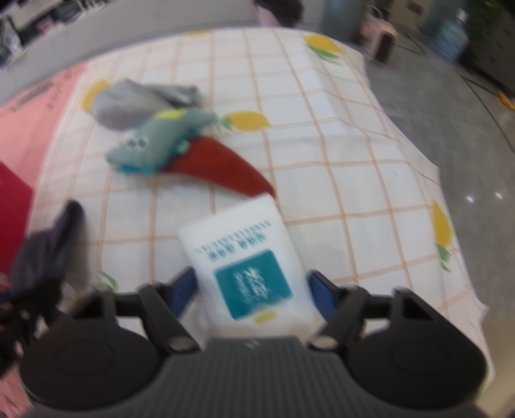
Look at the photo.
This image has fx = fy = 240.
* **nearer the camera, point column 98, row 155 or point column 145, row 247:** Point column 145, row 247.
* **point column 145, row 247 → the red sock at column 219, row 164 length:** 3.3 inches.
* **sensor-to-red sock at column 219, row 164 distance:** 7.0 inches.
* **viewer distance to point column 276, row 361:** 2.0 inches.
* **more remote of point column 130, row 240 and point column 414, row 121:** Point column 414, row 121.
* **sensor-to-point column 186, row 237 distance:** 4.7 inches.
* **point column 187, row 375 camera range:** 1.7 inches.
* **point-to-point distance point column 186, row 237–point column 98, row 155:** 6.4 inches.
